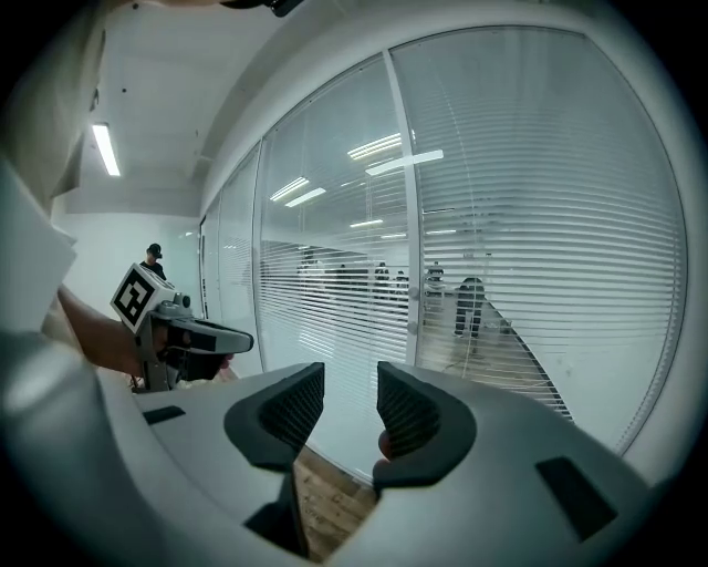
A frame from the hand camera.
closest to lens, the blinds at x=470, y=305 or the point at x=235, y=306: blinds at x=470, y=305
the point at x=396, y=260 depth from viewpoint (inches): 20
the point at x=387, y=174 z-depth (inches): 20
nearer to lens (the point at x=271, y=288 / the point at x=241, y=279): point at x=271, y=288
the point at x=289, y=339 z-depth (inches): 35
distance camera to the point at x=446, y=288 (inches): 17
